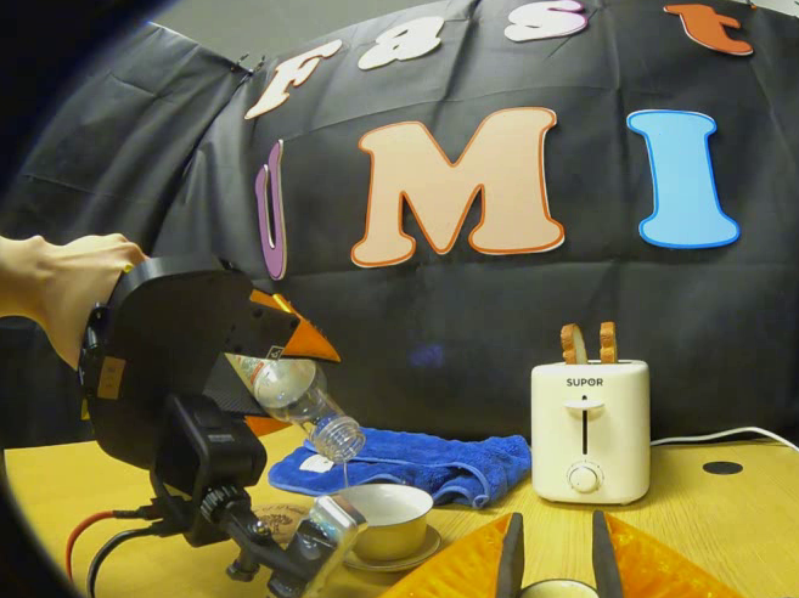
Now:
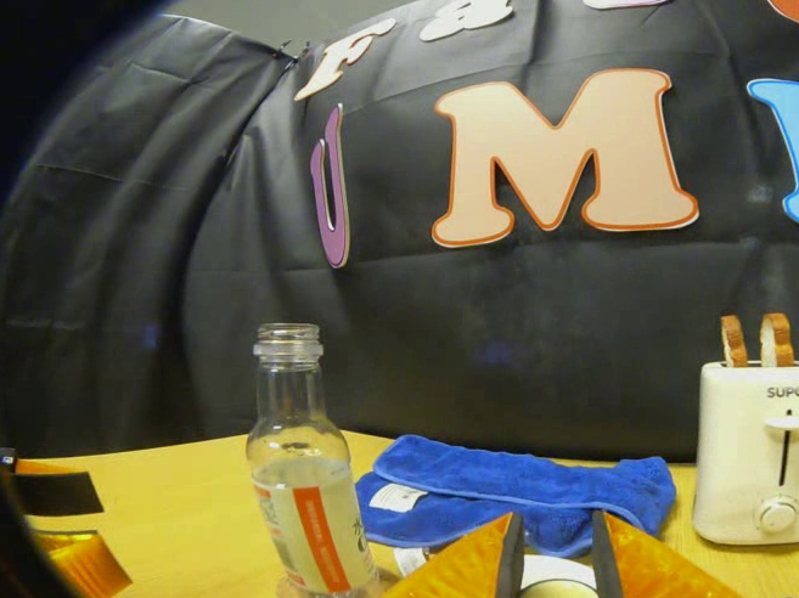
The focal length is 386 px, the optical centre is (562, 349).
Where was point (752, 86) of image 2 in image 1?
[631, 118]
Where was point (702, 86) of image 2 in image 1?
[585, 121]
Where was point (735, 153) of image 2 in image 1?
[604, 182]
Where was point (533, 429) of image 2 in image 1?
[432, 417]
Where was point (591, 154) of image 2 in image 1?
[479, 189]
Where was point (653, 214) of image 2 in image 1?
[526, 240]
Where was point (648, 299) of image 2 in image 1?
[519, 310]
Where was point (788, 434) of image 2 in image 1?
[585, 413]
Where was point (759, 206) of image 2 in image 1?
[619, 229]
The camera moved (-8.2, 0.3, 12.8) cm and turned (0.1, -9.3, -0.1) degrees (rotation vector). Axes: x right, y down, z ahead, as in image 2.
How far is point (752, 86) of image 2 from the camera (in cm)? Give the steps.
Match in image 1: (631, 118)
Lens distortion: too large to triangulate
Estimated depth ≈ 42.0 cm
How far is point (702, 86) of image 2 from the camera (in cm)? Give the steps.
Match in image 1: (585, 121)
Lens distortion: too large to triangulate
Estimated depth ≈ 43.9 cm
